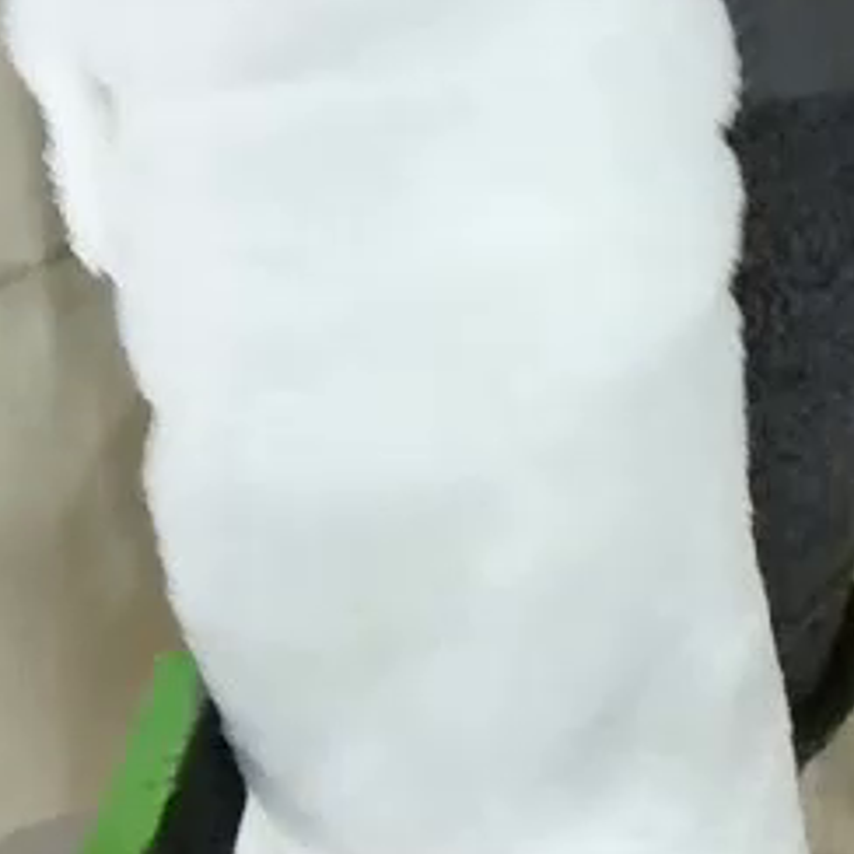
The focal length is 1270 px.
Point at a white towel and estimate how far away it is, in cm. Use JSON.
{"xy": [372, 43], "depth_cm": 10.1}
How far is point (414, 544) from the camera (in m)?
0.118
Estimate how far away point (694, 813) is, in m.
0.133
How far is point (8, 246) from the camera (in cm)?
19.8
